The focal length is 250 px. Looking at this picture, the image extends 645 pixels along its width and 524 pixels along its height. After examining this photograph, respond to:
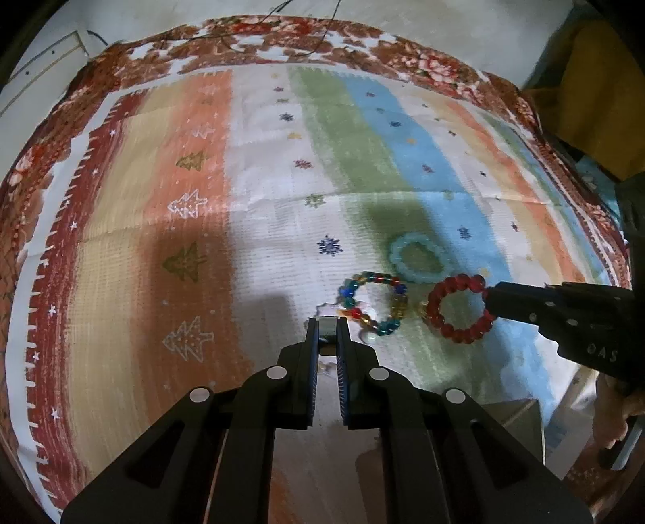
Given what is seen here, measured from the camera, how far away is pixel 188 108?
29.0 centimetres

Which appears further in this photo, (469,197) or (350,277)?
(469,197)

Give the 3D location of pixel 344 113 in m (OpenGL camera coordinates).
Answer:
(0.030, 0.254, -0.354)

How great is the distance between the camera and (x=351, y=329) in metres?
0.20

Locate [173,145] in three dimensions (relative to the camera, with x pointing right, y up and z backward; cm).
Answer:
(-19.9, 15.7, -24.9)

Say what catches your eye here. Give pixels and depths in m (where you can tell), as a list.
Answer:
- pale aqua bead bracelet (417, 258)
- multicoloured bead bracelet (373, 304)
- striped holiday cloth (258, 202): 0.235 m
- red bead bracelet (460, 308)

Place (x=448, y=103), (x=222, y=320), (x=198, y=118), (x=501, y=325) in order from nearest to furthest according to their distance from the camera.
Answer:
1. (x=222, y=320)
2. (x=501, y=325)
3. (x=198, y=118)
4. (x=448, y=103)

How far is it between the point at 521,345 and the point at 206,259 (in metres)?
0.36

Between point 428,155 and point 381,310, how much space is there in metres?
0.28

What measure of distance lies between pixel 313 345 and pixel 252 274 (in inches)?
4.67

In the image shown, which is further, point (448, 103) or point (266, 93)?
point (448, 103)

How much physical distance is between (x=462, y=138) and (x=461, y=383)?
0.48 m

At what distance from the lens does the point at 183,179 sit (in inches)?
9.01

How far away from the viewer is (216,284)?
0.19m

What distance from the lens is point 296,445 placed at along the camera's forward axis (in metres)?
0.14

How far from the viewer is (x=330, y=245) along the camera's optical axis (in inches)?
9.01

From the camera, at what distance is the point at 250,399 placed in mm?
65

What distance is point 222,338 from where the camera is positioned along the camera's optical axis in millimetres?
169
